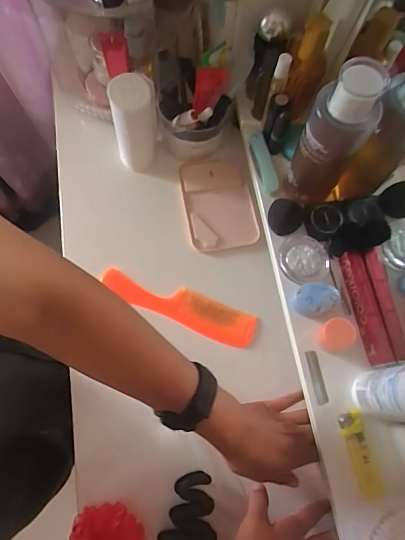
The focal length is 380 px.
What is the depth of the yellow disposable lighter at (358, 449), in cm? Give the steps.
Endpoints: (347, 412), (376, 499)
True size ≈ 9.6 cm
Size in pixels = √((376 − 347)² + (499 − 412)²) = 92 px
Distance from the camera = focal length × true size ÷ size in pixels = 380 × 9.6 ÷ 92 = 39.7 cm
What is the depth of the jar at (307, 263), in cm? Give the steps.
Endpoints: (278, 260), (329, 260)
True size ≈ 6.3 cm
Size in pixels = 329 − 278 = 51 px
Distance from the camera = focal length × true size ÷ size in pixels = 380 × 6.3 ÷ 51 = 46.9 cm
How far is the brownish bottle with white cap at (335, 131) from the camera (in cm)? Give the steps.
Endpoints: (369, 57), (306, 205)
True size ≈ 17.7 cm
Size in pixels = √((369 − 306)² + (205 − 57)²) = 161 px
Distance from the camera = focal length × true size ÷ size in pixels = 380 × 17.7 ÷ 161 = 41.8 cm
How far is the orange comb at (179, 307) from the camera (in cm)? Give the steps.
Endpoints: (102, 275), (255, 337)
True size ≈ 22.3 cm
Size in pixels = √((255 − 102)² + (337 − 275)²) = 165 px
Distance from the camera = focal length × true size ÷ size in pixels = 380 × 22.3 ÷ 165 = 51.4 cm
